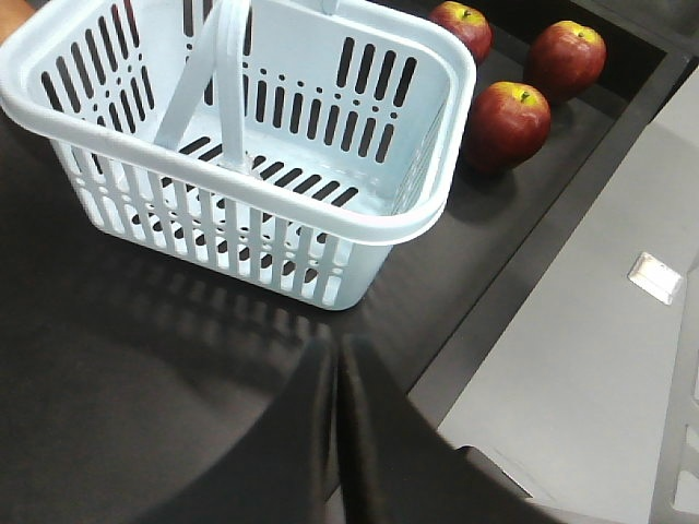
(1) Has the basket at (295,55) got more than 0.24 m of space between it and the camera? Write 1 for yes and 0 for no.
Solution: 1
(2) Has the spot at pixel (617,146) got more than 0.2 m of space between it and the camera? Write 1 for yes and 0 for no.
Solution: 1
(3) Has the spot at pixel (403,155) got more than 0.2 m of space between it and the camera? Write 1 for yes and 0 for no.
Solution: 1
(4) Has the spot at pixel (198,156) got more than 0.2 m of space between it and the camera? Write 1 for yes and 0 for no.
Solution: 1
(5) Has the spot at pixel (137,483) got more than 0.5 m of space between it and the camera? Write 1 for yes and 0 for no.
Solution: 0
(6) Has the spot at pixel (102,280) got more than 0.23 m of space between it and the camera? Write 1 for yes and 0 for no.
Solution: 1
